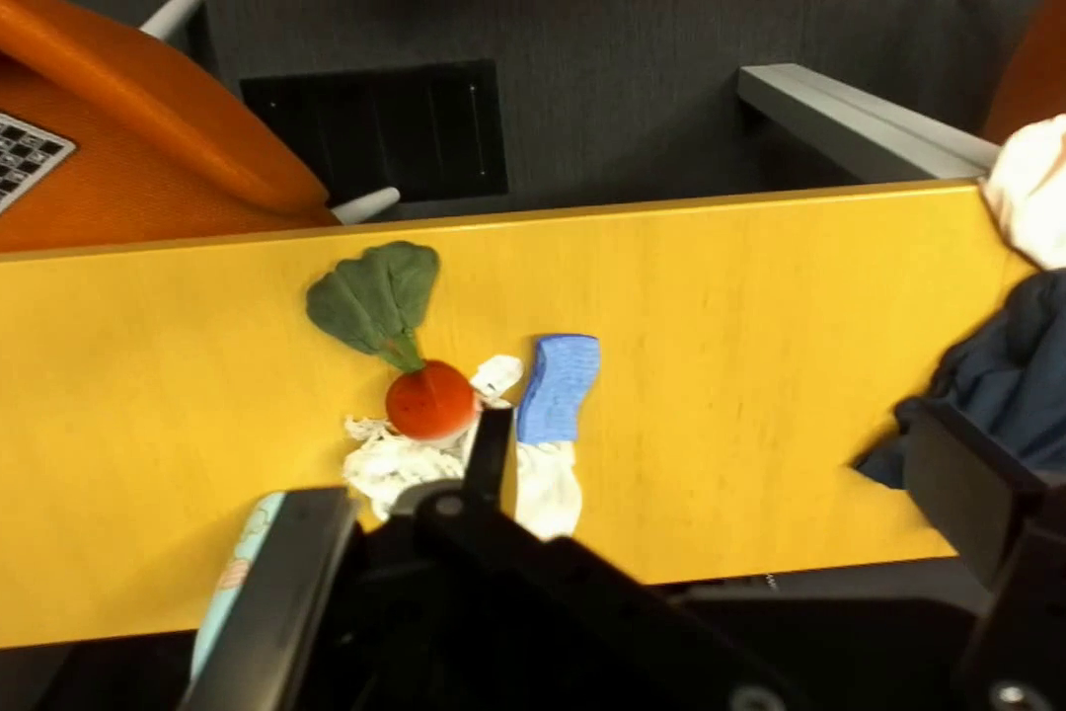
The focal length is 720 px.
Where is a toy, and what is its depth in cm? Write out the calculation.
Pixel: (428, 399)
Edge pixels: (364, 254), (414, 439)
Span in the image = sqrt((414 - 364)^2 + (439 - 254)^2) = 192 px
True span ≈ 16.4 cm
Distance = focal length * true span / span in the image = 720 * 16.4 / 192 = 61.5 cm
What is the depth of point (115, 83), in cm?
65.2
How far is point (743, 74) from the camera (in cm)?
123.3
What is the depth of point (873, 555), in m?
0.849
